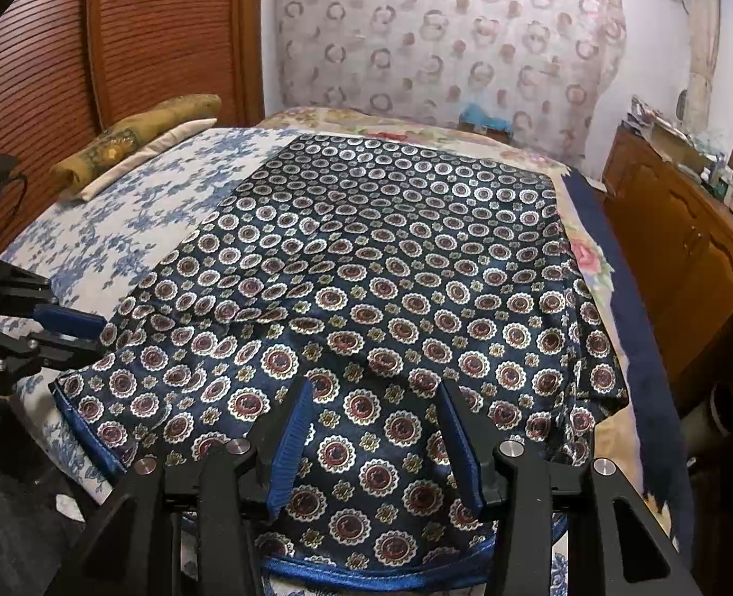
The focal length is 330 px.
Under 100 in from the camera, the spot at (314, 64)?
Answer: Yes.
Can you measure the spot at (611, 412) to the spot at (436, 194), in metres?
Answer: 0.211 m.
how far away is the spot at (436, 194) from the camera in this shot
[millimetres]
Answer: 261 mm.
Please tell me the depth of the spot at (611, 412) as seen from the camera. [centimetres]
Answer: 12.4 cm.
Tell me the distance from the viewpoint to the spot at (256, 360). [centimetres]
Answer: 14.1 cm.
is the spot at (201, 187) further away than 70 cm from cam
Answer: No.
